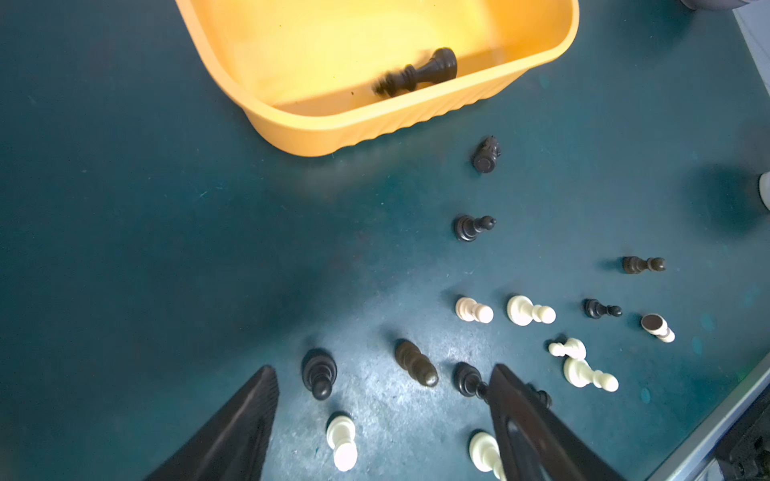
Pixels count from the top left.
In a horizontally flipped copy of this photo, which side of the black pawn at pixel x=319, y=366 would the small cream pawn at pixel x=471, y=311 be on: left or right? left
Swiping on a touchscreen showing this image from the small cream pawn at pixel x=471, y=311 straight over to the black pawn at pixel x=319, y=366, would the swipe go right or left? left
